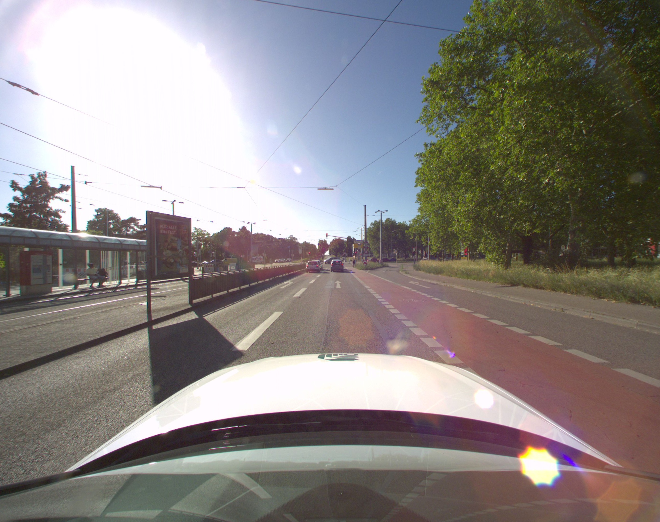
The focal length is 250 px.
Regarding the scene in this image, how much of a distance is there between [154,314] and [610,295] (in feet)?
46.0

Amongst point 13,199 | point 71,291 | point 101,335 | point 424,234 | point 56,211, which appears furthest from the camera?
point 424,234

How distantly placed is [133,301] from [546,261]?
801 inches

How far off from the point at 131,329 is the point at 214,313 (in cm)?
198

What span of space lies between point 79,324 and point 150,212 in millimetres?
3220

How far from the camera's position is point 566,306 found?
24.6 feet

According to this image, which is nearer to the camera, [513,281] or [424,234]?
[513,281]

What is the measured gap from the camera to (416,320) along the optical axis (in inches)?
248

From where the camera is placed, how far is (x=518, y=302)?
8977 millimetres

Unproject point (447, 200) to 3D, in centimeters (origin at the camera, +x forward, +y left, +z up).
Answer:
(1961, -893, 460)

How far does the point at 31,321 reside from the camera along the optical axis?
6.52 meters

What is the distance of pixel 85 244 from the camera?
1290 cm

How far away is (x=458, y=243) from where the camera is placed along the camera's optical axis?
46501 mm

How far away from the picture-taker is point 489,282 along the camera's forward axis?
14.4 metres

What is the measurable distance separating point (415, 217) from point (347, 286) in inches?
1417

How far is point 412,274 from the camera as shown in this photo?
24808 mm

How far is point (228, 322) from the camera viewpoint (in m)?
6.33

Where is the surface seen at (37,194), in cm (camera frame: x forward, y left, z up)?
(2368, 2853, 611)

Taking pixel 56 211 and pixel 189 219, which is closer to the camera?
pixel 189 219

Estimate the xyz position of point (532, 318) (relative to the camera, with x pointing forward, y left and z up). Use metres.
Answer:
(6.37, -5.10, -1.50)

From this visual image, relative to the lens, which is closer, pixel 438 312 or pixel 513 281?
pixel 438 312

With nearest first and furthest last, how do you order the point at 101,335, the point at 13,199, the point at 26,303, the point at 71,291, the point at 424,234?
the point at 101,335 < the point at 26,303 < the point at 71,291 < the point at 13,199 < the point at 424,234

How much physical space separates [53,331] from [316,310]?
19.4ft
